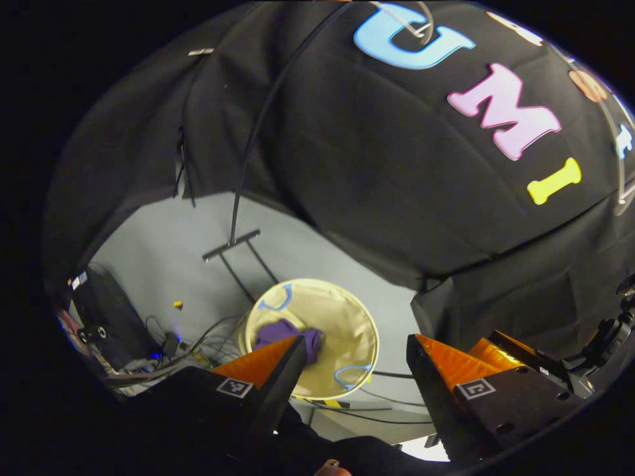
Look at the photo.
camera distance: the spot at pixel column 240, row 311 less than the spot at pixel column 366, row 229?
yes
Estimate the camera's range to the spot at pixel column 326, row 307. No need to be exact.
roughly 60 centimetres
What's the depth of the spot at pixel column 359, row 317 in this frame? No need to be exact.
roughly 54 centimetres
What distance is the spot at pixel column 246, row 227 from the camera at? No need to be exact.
roughly 105 centimetres
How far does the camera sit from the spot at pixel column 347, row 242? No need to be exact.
roughly 115 centimetres
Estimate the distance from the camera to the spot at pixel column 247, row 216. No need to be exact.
roughly 108 centimetres
